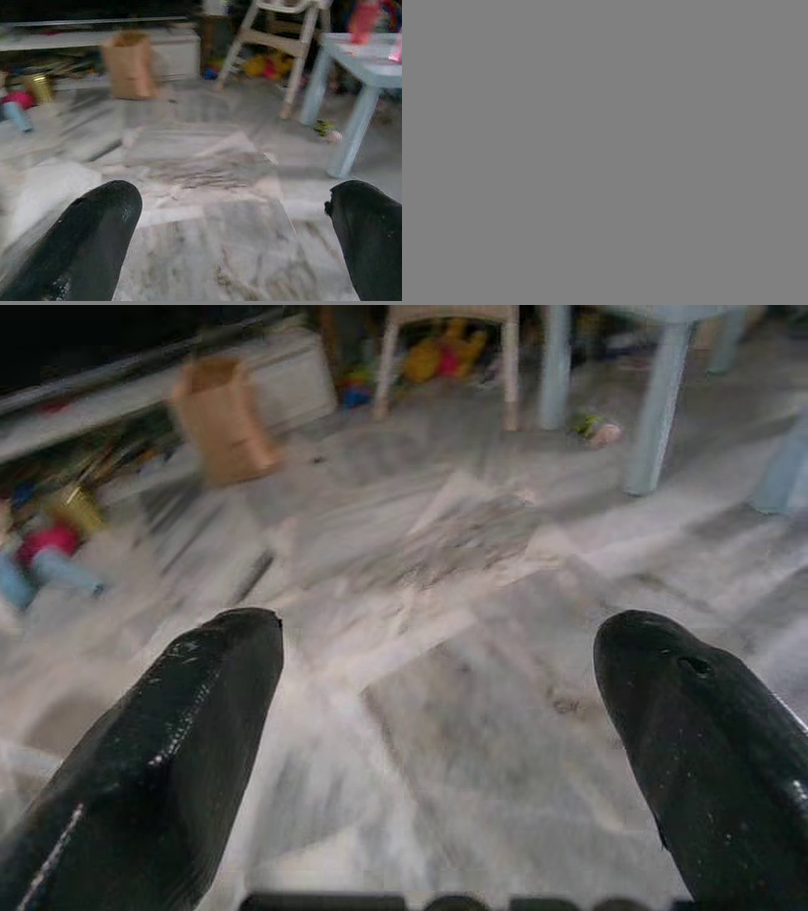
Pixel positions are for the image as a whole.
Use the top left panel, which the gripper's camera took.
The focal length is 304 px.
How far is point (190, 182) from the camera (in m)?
1.271
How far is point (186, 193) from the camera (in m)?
1.220
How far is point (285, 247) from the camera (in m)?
1.031
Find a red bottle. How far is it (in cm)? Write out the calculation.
Pixel: (364, 20)
Edges: (352, 18), (375, 25)
Size in pixels = √((375 − 352)² + (25 − 18)²) = 24 px
True size ≈ 9.6 cm
Depth = focal length × true size ÷ size in pixels = 304 × 9.6 ÷ 24 = 121.6 cm
